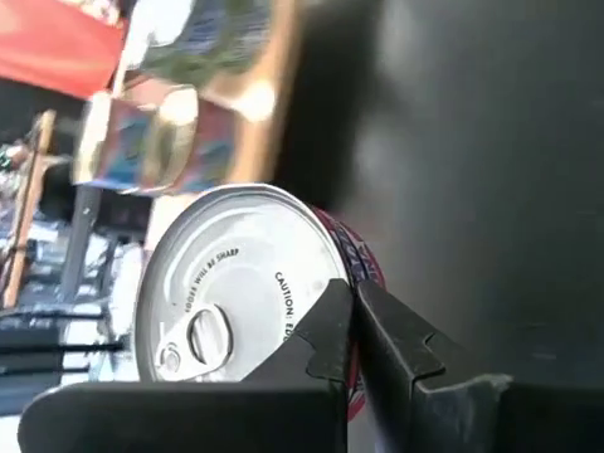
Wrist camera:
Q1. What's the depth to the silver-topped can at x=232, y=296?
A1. 14.1 cm

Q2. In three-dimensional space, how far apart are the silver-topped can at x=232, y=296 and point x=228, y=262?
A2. 1.2 cm

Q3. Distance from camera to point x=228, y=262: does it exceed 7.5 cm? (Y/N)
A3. Y

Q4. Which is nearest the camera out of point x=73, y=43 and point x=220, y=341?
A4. Point x=220, y=341

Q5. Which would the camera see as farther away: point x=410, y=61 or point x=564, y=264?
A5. Point x=410, y=61

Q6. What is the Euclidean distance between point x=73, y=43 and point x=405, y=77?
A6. 472.3 cm

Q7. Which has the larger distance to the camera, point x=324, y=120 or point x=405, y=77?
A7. Point x=324, y=120

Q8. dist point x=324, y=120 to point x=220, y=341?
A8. 21.6 cm

